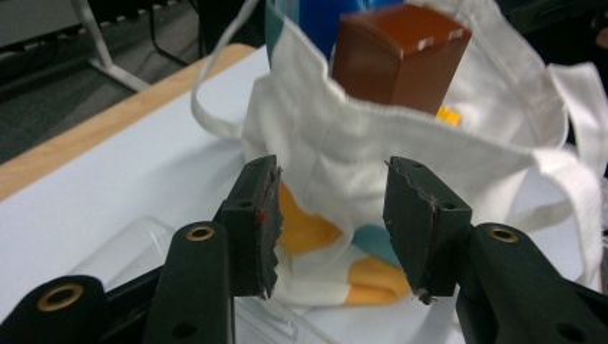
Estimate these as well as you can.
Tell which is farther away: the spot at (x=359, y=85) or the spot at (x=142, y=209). spot at (x=142, y=209)
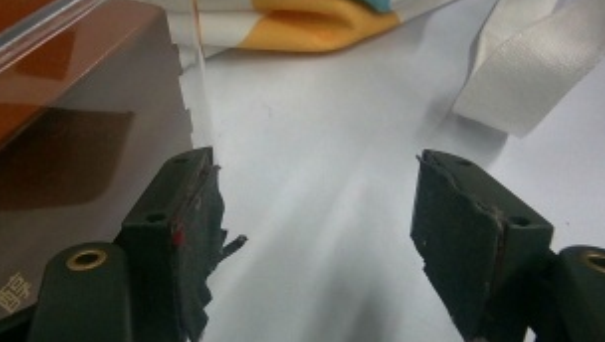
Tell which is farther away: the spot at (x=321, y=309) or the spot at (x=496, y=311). spot at (x=321, y=309)
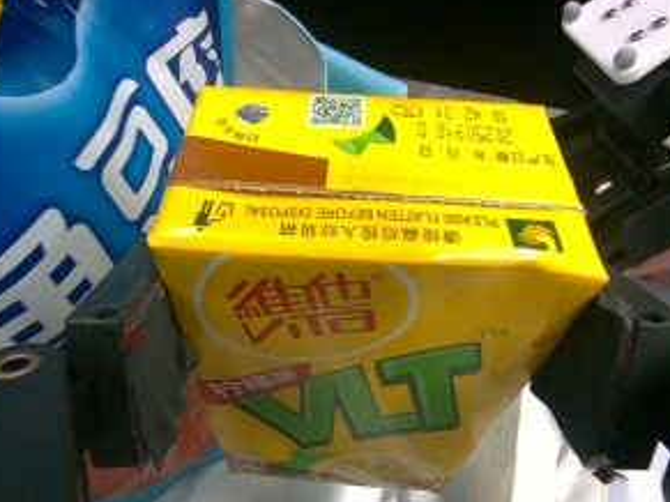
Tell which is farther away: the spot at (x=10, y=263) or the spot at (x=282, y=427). spot at (x=282, y=427)
